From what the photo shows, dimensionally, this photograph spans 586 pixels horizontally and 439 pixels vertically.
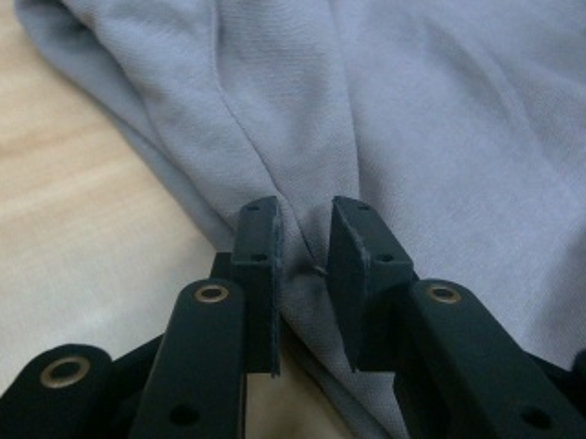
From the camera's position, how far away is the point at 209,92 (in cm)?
12.3

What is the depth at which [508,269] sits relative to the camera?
0.10 m

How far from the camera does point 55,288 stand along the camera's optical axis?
0.10 m

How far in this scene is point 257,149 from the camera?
11.7 centimetres

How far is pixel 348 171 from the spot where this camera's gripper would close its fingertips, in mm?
26

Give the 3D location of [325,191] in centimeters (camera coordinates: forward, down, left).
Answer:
(11.1, -0.8, -0.9)

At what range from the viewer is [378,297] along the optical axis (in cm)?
7.7

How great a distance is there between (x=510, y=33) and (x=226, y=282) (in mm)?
161

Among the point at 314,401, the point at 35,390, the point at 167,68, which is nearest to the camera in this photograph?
the point at 35,390

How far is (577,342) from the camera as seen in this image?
0.10 m

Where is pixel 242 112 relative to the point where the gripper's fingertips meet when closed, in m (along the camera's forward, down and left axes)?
(0.012, -0.042, 0.018)

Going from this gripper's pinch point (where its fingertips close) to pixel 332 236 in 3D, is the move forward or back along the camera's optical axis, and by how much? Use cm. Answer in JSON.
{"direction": "back", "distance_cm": 1.9}

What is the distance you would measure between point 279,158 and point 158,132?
37 millimetres

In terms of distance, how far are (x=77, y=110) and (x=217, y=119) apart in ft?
0.18

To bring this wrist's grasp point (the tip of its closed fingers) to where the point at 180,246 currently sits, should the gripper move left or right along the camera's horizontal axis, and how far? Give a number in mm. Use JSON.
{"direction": "left", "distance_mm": 35}

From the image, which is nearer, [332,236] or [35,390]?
[35,390]

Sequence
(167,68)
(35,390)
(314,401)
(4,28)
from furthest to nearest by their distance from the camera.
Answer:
(4,28) → (167,68) → (314,401) → (35,390)

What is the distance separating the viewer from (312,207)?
0.352ft

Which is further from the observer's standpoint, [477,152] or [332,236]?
[477,152]

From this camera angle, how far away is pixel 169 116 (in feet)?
0.38

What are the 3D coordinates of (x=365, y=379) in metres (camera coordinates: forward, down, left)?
(0.086, 0.034, -0.015)

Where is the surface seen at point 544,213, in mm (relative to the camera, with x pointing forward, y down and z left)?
(114, -2, -69)

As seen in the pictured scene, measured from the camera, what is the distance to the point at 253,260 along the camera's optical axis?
0.08 m

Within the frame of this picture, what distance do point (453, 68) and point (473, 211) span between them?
6.7 centimetres

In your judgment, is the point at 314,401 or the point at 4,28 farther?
the point at 4,28

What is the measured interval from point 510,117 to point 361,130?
0.05m
